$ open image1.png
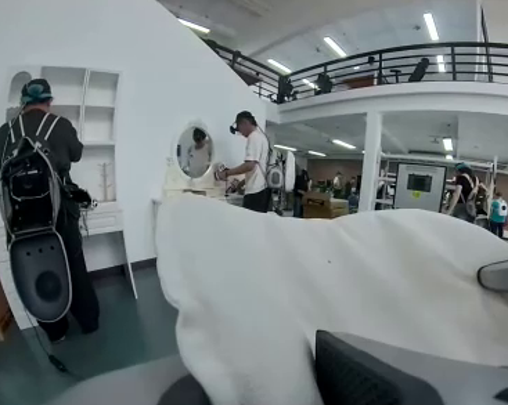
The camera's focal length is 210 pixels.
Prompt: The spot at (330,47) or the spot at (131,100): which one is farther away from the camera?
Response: That's the spot at (330,47).

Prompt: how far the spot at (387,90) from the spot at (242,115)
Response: Best guess: 8.4 feet.

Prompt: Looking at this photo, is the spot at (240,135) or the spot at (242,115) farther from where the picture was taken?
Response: The spot at (240,135) is deeper.

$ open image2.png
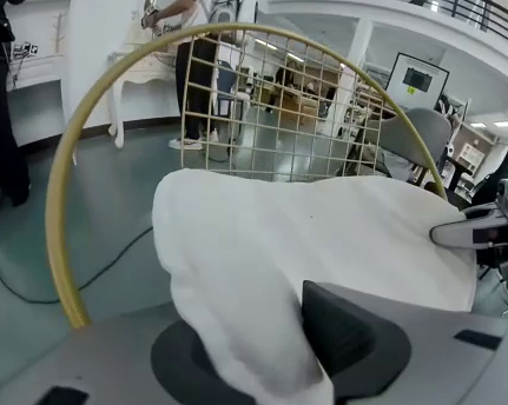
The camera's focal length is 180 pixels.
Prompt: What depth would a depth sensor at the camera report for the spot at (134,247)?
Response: Around 2.2 feet.

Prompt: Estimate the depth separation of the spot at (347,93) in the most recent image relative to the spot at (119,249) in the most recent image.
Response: Roughly 6.0 feet farther from the camera.

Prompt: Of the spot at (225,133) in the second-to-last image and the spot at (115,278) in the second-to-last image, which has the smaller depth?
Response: The spot at (115,278) in the second-to-last image, it seems.

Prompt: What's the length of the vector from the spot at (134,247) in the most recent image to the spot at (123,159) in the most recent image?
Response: About 2.8 feet apart.

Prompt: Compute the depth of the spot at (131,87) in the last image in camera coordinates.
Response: That's 4.6 feet.

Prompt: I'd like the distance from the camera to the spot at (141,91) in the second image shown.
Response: I'd say 4.8 feet.

